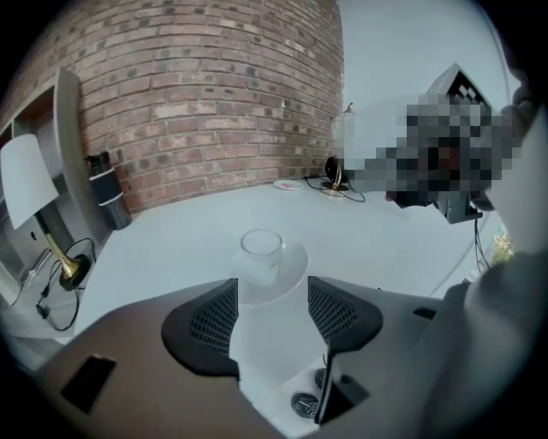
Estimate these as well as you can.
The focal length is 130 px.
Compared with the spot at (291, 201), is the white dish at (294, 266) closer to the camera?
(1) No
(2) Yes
2
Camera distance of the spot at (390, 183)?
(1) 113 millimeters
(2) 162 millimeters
1
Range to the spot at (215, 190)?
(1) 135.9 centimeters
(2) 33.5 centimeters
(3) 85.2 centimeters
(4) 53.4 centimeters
4
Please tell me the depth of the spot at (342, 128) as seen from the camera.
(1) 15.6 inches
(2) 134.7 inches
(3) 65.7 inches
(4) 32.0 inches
1
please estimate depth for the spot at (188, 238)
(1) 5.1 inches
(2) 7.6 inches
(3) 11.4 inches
3
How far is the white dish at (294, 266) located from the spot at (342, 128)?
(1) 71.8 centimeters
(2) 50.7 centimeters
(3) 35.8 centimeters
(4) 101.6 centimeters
2
